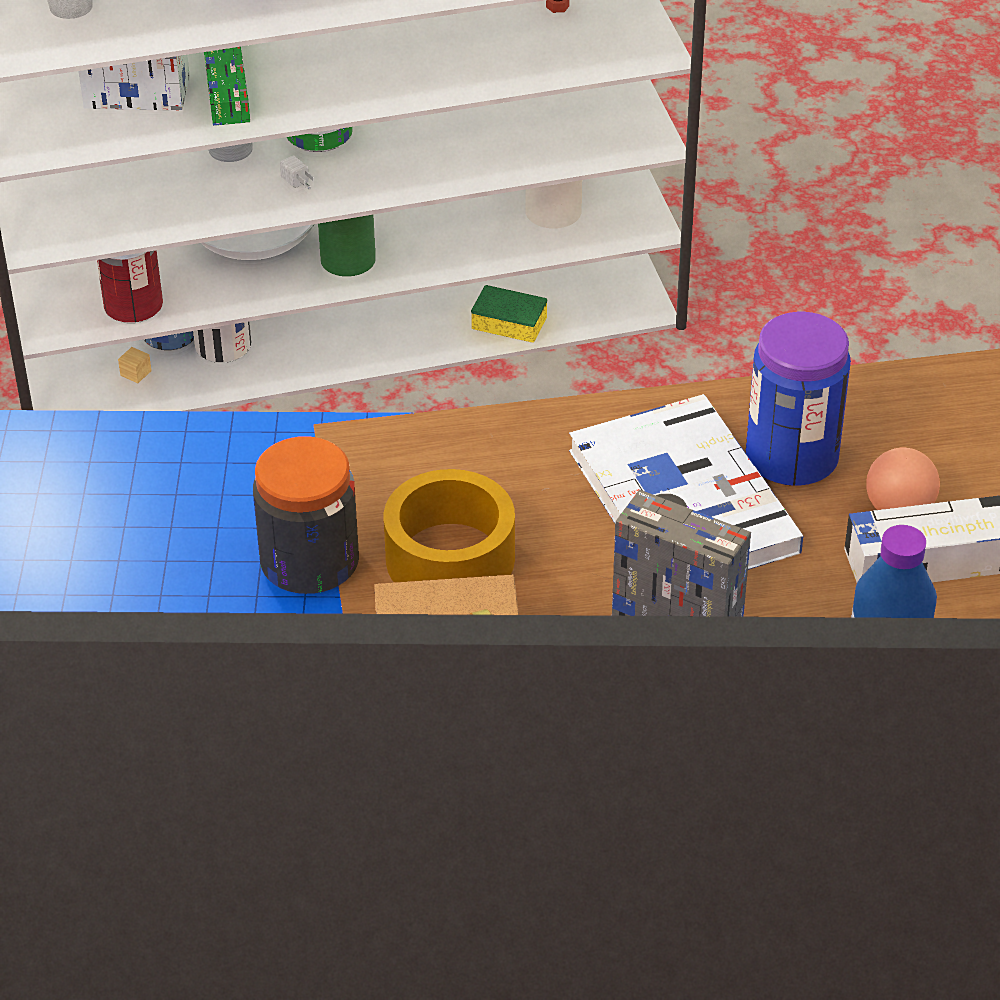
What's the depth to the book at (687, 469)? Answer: 2.00 m
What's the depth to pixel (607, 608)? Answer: 1.92 m
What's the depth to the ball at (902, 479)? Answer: 1.95 m
